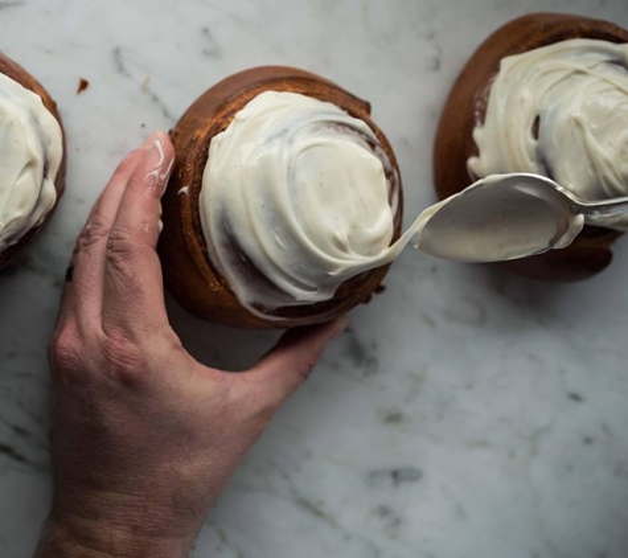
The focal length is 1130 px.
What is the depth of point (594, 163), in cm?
45.5
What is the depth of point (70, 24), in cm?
48.1
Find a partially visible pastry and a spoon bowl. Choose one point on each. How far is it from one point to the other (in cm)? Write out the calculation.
Partially visible pastry: pixel (278, 201), depth ~ 41.5 cm
Spoon bowl: pixel (503, 220), depth ~ 42.6 cm
Offset across the image ~ 8.5 cm
Depth offset = 42.6 - 41.5 = 1.1 cm
Distance = sqrt(offset across the image**2 + depth offset**2) = sqrt(8.5**2 + 1.1**2) = 8.6 cm
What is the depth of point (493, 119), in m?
0.474
